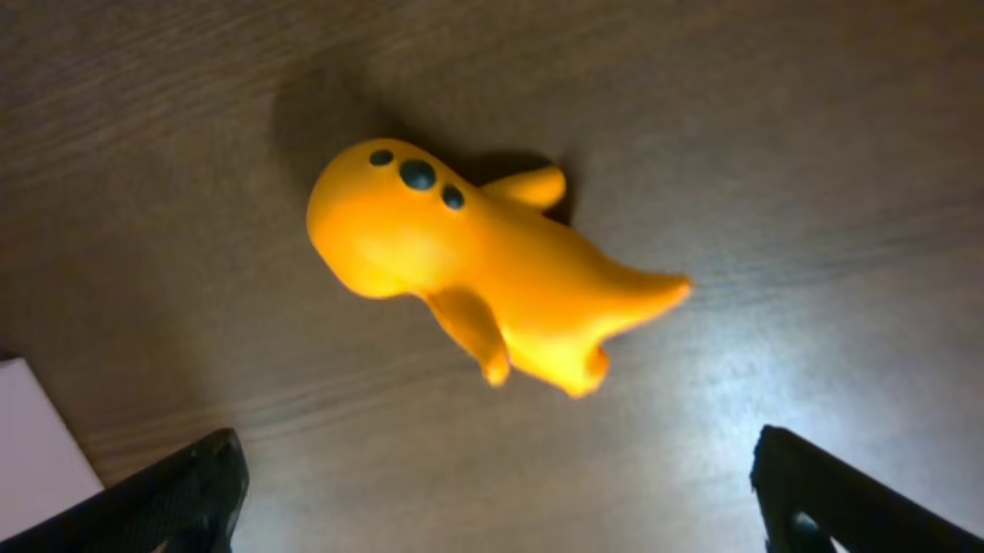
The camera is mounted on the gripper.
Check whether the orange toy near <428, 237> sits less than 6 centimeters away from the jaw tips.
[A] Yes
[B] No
[B]
